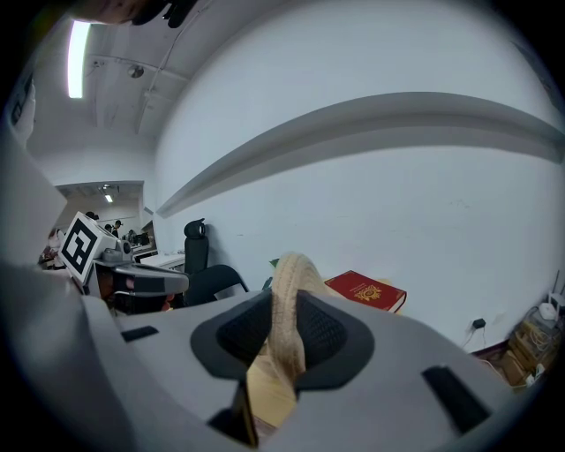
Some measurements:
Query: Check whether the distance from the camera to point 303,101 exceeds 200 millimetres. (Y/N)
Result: Y.
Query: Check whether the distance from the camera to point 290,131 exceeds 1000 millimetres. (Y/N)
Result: N.
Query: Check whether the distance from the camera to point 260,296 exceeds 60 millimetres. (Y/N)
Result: Y.
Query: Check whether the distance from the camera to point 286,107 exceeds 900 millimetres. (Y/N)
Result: N.
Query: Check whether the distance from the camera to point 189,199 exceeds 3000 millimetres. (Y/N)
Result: N.
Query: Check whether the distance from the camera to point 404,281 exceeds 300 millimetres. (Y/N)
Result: Y.
